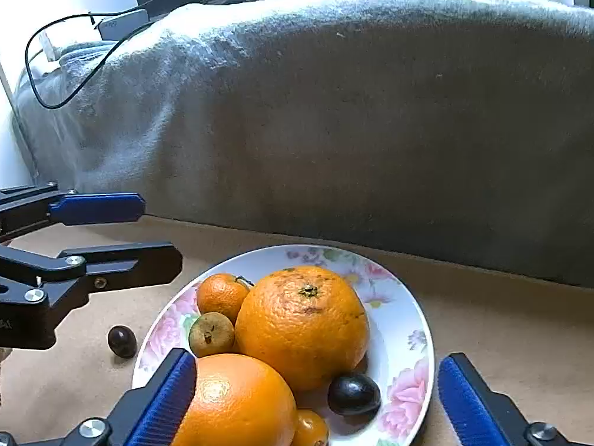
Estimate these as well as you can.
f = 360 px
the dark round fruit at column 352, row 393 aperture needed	1.0 in
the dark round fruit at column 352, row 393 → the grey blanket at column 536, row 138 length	6.4 in
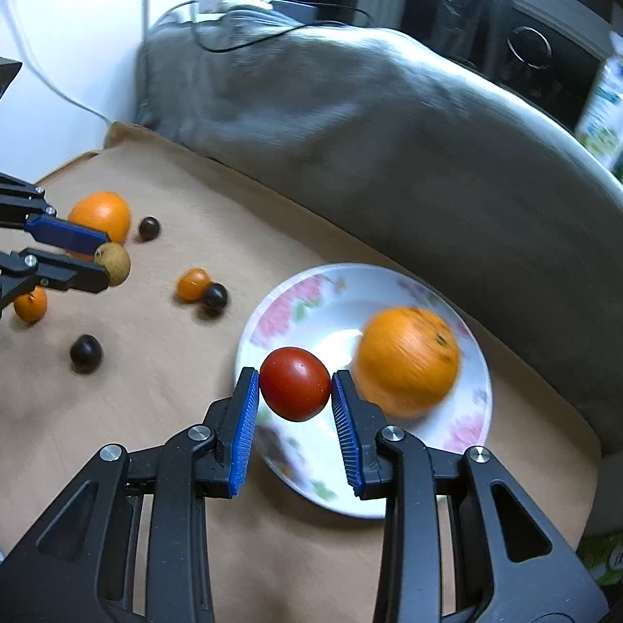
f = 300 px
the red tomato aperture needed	1.2 in
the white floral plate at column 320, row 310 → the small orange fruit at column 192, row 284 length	3.9 in
